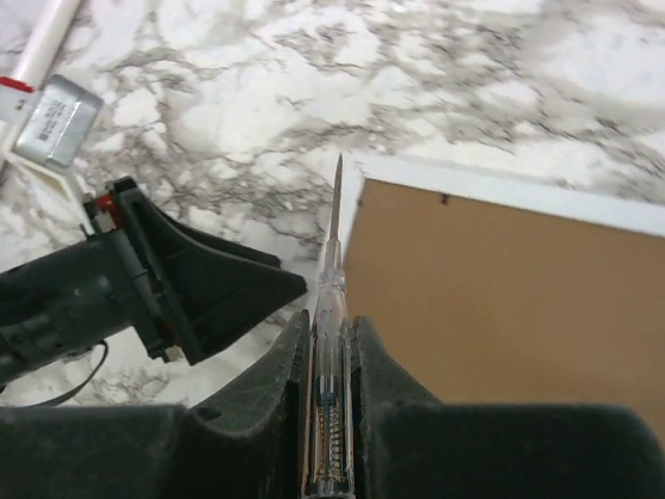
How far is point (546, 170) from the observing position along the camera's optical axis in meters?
0.31

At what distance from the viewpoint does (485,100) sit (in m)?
0.34

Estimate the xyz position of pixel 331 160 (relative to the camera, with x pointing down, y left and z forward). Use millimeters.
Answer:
(-71, 1, 378)

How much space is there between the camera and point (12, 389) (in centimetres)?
48.1

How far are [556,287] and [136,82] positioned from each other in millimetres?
426

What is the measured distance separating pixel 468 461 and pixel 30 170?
0.26 m

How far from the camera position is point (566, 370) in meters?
0.28

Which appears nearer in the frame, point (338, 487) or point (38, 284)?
point (338, 487)

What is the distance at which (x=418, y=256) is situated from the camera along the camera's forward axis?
1.048 feet

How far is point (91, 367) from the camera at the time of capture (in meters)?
0.45

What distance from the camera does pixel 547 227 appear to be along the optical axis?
289 mm

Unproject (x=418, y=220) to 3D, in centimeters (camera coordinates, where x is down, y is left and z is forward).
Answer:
(-2.0, -6.0, 32.3)

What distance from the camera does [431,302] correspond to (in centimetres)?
31.2

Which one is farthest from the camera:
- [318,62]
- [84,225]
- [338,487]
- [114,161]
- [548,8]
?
[114,161]

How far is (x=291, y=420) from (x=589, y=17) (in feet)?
1.17

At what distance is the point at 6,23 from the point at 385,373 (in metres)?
0.67

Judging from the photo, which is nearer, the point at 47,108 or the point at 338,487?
the point at 338,487
